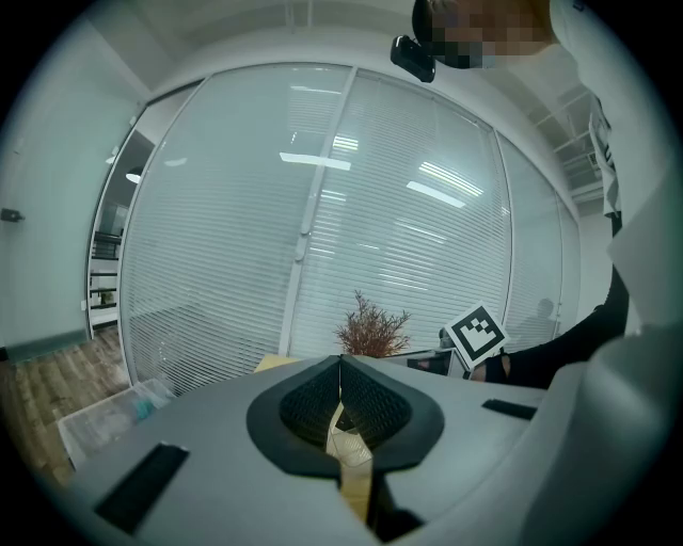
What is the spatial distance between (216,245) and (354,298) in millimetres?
582

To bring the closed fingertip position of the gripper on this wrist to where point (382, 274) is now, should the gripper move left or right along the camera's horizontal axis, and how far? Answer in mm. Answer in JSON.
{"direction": "right", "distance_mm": 148}

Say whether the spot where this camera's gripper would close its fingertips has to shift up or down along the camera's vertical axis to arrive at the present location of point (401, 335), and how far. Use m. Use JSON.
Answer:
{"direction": "down", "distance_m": 0.195}

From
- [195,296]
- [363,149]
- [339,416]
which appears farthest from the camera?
[363,149]

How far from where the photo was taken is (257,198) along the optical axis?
1.817 feet

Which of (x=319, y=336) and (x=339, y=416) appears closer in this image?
(x=339, y=416)

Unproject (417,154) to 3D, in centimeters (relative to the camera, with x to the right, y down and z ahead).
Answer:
(36.1, -56.6, 61.6)

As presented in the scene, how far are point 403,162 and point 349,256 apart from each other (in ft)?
1.643

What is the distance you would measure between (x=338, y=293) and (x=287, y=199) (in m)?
0.406

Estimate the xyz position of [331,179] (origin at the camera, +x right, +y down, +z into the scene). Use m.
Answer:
(-0.039, -0.372, 0.583)

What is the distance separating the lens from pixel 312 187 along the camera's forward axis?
56.6 centimetres

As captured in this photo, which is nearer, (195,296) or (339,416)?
(339,416)

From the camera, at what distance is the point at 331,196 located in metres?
0.583

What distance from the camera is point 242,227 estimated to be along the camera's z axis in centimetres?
54.9

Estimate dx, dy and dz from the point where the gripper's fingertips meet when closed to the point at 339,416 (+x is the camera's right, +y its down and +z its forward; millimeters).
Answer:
(-10, 205, 124)

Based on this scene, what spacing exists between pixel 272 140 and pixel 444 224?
84.3 cm

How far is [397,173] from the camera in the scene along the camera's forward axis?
1.987 ft

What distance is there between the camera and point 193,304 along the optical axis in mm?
526

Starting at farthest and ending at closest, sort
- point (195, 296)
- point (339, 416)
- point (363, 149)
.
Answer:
point (363, 149) > point (195, 296) > point (339, 416)

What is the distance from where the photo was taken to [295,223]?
1.862 ft

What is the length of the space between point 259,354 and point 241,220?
0.529 metres

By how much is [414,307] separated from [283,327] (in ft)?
1.679

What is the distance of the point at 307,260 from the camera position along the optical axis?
0.575 meters

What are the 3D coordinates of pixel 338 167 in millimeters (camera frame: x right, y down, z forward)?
(-10, -430, 585)

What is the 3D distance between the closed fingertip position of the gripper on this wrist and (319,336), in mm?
507

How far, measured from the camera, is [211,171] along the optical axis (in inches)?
20.95
